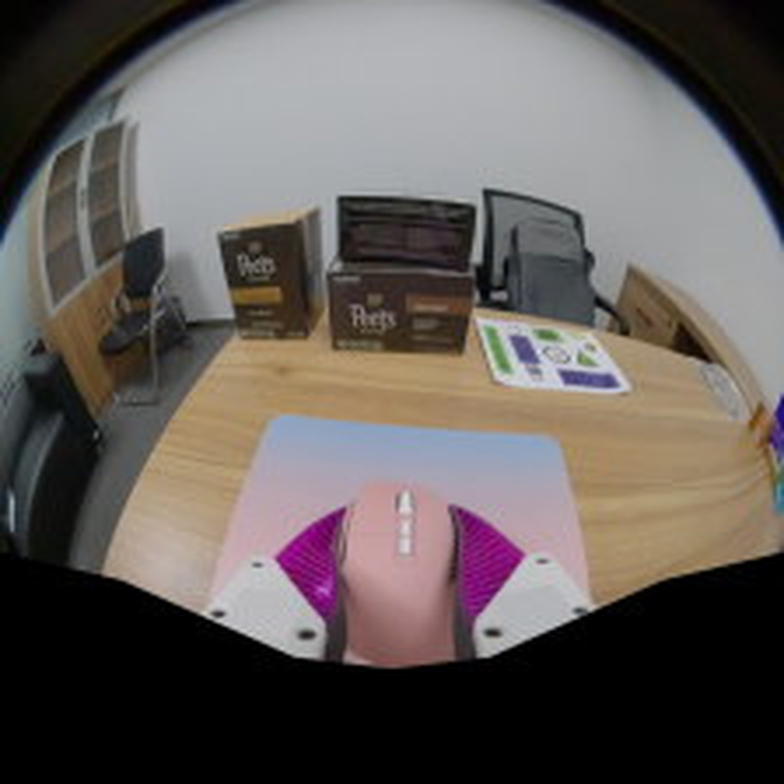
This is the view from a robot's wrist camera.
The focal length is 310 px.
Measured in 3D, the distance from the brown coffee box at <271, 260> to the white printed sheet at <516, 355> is 0.304 meters.
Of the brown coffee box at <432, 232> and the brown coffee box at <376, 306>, the brown coffee box at <376, 306> is less tall.
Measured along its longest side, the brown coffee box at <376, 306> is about 0.142 meters.
